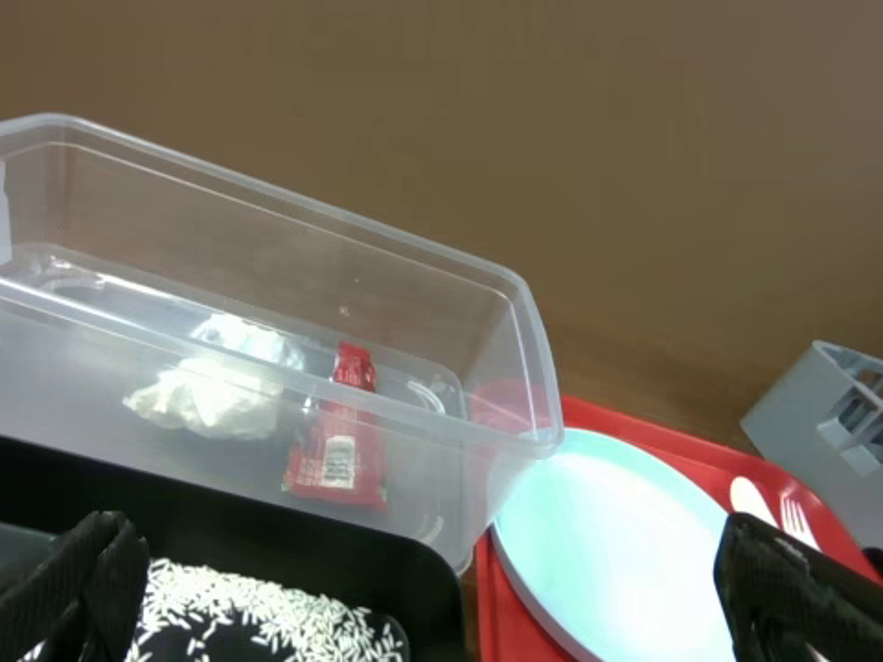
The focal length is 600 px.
> Quick sanity check: is the pale blue plate near <607, 525> closer than 8 inches to the end effector tips? (Y/N)
N
> Going 3 inches along the direction the fingers point: short of the red sachet wrapper near <333, 462> still? (Y/N)
Y
> The red sachet wrapper near <333, 462>: left or right of the hand?
left
